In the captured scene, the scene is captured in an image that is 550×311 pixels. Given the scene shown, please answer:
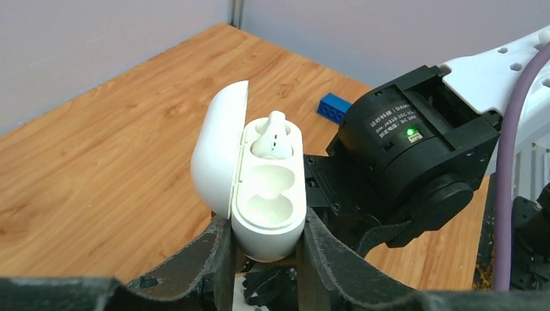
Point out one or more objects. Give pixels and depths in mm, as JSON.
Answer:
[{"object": "white charging case", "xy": [271, 208], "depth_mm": 112}]

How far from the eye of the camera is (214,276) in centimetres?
7.9

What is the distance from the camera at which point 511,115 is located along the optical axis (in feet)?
0.613

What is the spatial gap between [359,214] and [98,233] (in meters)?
0.376

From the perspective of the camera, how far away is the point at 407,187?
0.190m

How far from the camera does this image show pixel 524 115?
19.6cm

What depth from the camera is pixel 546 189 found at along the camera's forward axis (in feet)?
1.616

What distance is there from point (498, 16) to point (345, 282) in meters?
0.788

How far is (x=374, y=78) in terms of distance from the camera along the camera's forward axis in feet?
2.872

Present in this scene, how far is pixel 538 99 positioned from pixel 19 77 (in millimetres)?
632

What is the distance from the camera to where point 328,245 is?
0.330 feet

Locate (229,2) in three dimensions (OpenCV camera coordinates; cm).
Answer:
(-11.7, -39.0, 92.8)

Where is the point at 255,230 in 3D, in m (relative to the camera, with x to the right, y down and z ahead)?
(-0.006, 0.022, 0.105)

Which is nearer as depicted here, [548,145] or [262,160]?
[262,160]

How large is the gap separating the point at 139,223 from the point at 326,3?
643 millimetres

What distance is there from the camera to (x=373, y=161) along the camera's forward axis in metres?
0.207

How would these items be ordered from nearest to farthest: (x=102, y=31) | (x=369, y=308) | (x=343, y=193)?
(x=369, y=308) < (x=343, y=193) < (x=102, y=31)
